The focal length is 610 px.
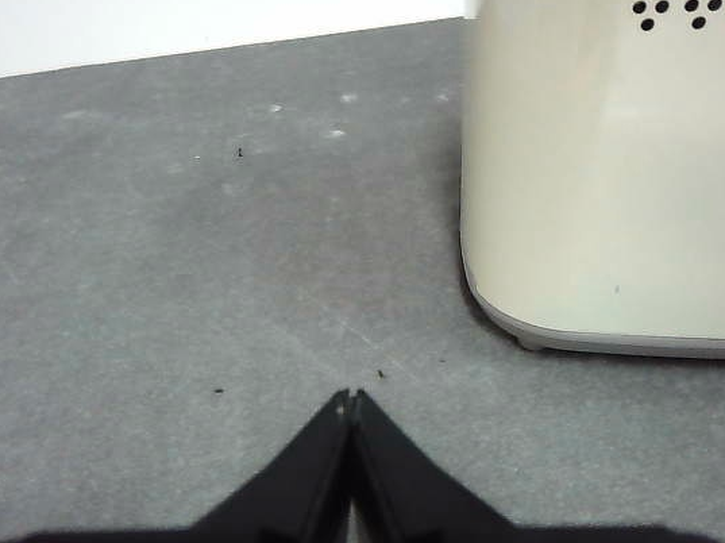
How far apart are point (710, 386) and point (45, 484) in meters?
0.266

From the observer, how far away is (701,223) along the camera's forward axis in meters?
0.206

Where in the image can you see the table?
(150,258)

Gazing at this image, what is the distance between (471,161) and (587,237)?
0.187 ft

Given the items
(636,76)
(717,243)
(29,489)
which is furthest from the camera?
(29,489)

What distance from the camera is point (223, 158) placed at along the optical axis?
18.15 inches

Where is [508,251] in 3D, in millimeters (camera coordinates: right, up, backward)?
(57, 8, -241)

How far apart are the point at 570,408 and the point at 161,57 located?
59.9cm

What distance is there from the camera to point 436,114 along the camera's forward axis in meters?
0.486

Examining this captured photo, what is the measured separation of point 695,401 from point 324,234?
209 millimetres

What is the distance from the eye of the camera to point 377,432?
0.107 meters

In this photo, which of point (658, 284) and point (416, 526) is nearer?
point (416, 526)

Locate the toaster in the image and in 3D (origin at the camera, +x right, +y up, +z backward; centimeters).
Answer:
(612, 162), at (7.9, 3.5, -19.8)

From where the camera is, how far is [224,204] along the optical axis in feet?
1.323

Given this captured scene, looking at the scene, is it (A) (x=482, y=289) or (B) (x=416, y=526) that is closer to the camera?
(B) (x=416, y=526)

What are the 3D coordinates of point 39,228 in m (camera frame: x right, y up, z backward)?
(-0.212, 0.028, -0.402)

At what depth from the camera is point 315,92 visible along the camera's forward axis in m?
0.551

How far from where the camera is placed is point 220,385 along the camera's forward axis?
27.2cm

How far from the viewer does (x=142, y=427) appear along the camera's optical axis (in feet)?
0.845
